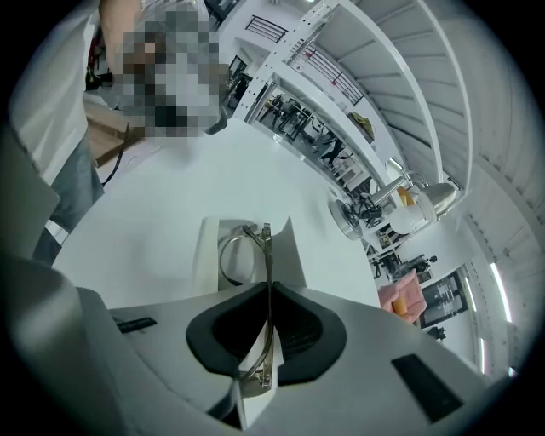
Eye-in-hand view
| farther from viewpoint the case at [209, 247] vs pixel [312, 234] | pixel [312, 234] |
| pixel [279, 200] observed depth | 10 inches |
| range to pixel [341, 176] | 138 inches |
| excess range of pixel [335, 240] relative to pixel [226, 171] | 3 inches |
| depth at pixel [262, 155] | 13 inches |
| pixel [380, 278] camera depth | 90 inches |
